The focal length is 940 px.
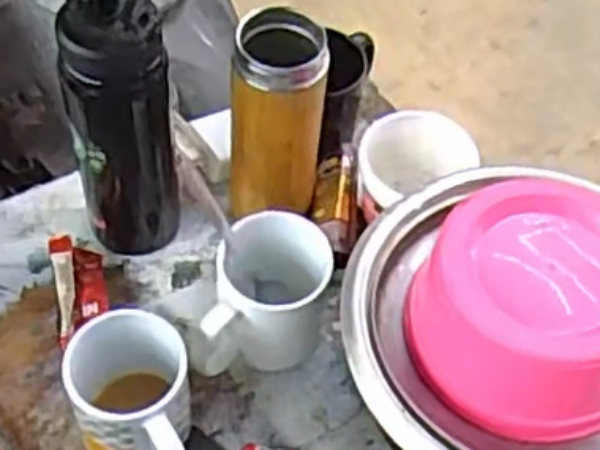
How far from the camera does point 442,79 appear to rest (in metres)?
1.92

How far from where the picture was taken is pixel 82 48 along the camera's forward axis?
1.971 feet

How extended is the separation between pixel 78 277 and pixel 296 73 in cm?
23.7

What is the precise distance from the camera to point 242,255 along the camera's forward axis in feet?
2.26

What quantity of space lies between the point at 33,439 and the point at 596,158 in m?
1.42

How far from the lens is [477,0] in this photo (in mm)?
2101

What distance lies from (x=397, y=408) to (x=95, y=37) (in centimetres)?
30.1

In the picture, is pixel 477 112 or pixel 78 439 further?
pixel 477 112

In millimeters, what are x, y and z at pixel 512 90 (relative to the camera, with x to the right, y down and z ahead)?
(430, -272, 1912)

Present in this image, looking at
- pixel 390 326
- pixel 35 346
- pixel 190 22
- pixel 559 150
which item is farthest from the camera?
pixel 559 150

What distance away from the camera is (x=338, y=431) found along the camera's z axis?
2.300ft

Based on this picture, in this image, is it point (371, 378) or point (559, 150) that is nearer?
point (371, 378)

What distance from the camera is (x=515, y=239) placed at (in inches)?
23.27

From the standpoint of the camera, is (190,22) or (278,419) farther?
(190,22)

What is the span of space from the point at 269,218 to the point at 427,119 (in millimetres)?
198

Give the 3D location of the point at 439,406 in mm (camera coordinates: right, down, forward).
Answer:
(92, 120, 623)

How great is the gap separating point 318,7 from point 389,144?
1.34m

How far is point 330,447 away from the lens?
2.290ft

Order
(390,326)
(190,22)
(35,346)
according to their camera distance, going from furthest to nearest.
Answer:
(190,22) → (35,346) → (390,326)

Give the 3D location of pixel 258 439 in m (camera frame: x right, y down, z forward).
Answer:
(-0.031, 0.158, 0.694)

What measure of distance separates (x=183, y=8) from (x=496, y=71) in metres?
1.06

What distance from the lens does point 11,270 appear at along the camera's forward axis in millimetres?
761

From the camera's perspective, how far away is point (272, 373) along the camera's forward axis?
720 millimetres
